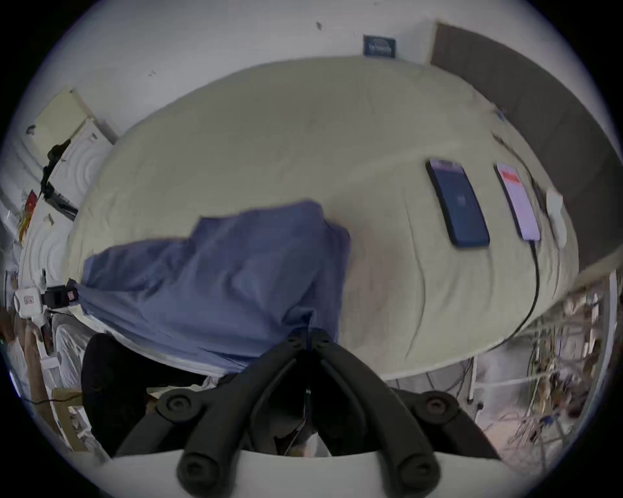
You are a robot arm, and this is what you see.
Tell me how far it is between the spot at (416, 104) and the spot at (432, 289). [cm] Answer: My estimate is 40.6 centimetres.
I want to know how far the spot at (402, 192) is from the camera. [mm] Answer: The depth is 220 millimetres.
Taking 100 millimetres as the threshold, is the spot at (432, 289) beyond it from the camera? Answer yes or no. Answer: yes
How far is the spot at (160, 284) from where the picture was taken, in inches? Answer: Somewhere near 8.6 inches.
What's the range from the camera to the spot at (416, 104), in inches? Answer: 11.4 inches, roughly.
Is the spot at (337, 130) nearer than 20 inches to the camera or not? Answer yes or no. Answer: yes
